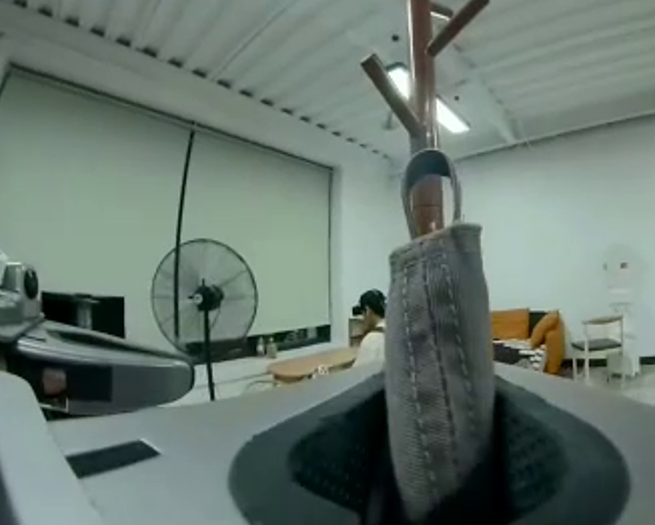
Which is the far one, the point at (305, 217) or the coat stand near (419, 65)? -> the point at (305, 217)
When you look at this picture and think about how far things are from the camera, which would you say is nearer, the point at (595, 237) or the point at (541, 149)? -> the point at (595, 237)
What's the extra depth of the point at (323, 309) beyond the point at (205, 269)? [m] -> about 2.05m
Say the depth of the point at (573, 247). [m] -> about 2.97m
